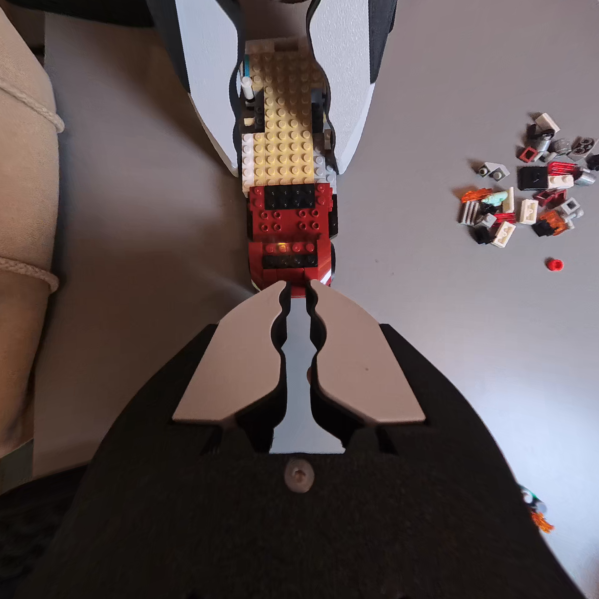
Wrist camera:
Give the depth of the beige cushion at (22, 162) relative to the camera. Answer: 5.9 in
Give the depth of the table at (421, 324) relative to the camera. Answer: 7.0 in
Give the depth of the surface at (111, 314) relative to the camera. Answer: 7.5 in
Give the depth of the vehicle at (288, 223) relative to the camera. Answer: 6.3 in
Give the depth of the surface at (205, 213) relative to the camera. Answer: 7.5 in
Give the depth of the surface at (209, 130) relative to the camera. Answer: 5.9 in
